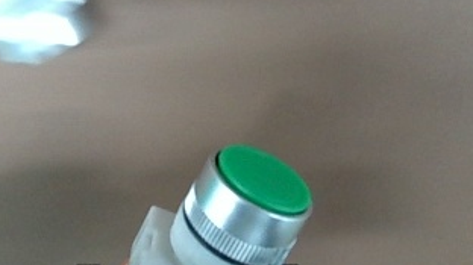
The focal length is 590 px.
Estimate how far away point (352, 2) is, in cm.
19.4
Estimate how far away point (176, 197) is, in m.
0.217
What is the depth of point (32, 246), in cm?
22.1
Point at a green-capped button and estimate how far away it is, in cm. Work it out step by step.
Location: (259, 177)
Endpoints: (216, 156), (310, 203)
Apparent span = sqrt((310 - 216)^2 + (203 - 156)^2) = 105 px
Physical span: about 2.6 cm
Depth = focal length * physical span / apparent span = 590 * 2.6 / 105 = 14.6 cm
